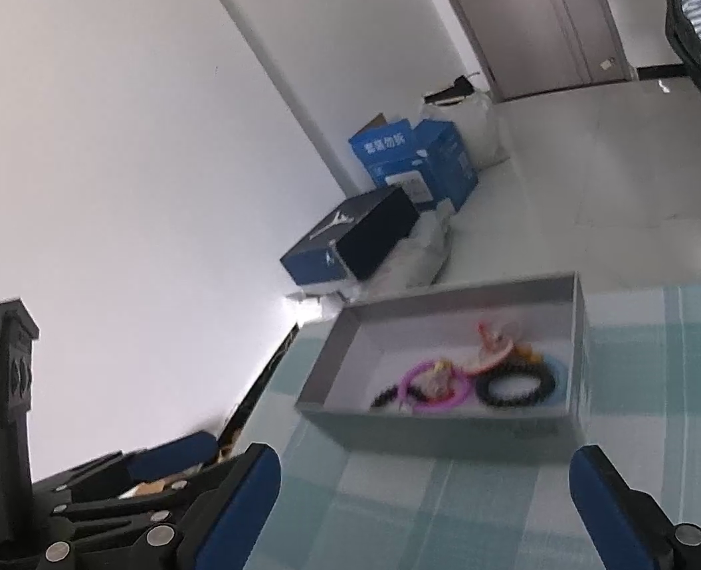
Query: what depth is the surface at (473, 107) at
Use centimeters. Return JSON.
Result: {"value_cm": 137.3}
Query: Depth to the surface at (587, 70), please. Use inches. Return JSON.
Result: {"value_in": 69.2}
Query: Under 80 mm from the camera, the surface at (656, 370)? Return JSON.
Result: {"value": false}
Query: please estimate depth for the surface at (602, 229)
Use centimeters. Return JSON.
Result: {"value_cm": 93.1}
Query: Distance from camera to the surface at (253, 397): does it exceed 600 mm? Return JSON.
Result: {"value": true}
